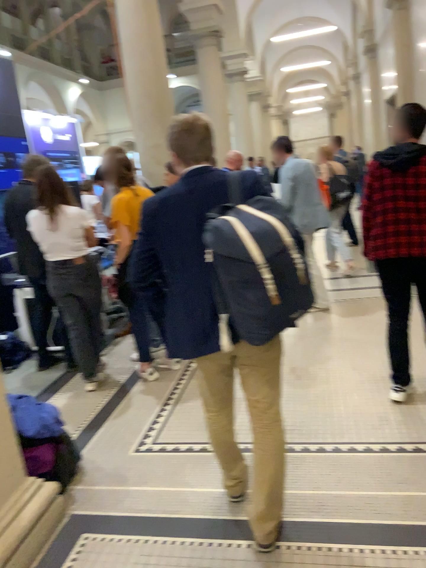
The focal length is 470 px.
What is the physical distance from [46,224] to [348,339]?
2.55 m

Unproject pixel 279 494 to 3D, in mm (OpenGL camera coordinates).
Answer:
(268, -867, -1933)

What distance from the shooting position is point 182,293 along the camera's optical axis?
1.78m

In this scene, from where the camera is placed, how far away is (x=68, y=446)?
2.53 metres

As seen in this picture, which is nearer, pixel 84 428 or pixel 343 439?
pixel 343 439

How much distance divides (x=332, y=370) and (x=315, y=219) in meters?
1.76

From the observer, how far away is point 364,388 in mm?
3102

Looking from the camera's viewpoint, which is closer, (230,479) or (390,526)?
(390,526)

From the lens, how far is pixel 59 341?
4.19 metres

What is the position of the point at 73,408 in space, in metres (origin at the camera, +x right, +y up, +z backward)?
(-0.99, -0.89, -3.33)

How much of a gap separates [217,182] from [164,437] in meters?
1.70

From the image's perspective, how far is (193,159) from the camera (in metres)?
1.84

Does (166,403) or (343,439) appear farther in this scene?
(166,403)

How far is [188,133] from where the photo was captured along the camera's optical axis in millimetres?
1812

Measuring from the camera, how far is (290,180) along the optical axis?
177 inches

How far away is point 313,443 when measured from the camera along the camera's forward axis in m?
2.56

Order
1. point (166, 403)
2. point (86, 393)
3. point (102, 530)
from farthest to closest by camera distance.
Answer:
1. point (86, 393)
2. point (166, 403)
3. point (102, 530)

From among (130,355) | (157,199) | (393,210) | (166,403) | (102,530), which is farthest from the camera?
(130,355)

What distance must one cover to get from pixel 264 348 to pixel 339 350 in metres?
2.14

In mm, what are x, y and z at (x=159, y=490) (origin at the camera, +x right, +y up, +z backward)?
(-267, -1028, -2342)

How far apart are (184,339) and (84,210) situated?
2.00 metres

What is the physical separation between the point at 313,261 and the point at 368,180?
2.05m

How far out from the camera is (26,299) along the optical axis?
13.9 feet
